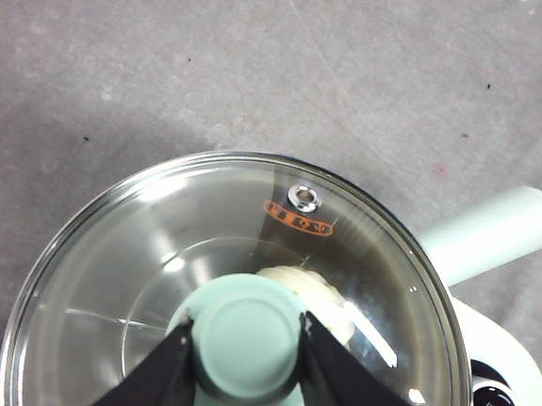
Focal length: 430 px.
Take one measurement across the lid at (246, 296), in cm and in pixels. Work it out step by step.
Physical size ≈ 15.1 cm
Edge pixels: (18, 299), (446, 294)
Size in the image = √((446 - 18)² + (299 - 294)²) = 428 px
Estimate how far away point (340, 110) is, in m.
0.343
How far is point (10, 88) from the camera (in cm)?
33.4
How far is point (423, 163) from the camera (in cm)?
33.3
